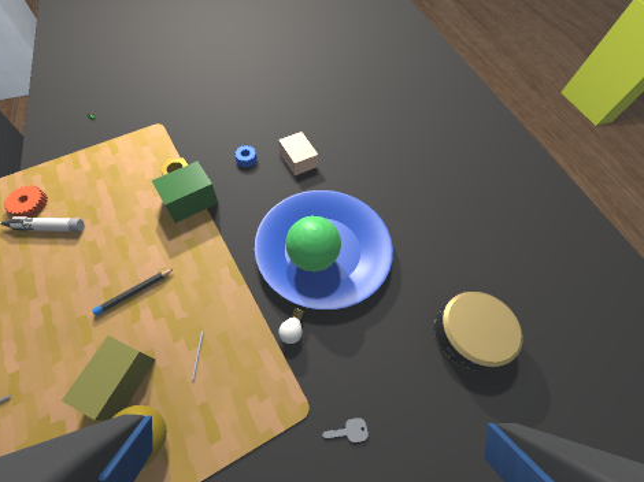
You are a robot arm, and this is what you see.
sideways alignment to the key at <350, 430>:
2.1 inches to the right
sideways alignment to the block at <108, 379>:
7.5 inches to the left
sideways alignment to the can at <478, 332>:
7.7 inches to the right
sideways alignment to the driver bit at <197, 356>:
4.5 inches to the left
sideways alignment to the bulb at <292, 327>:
0.3 inches to the left
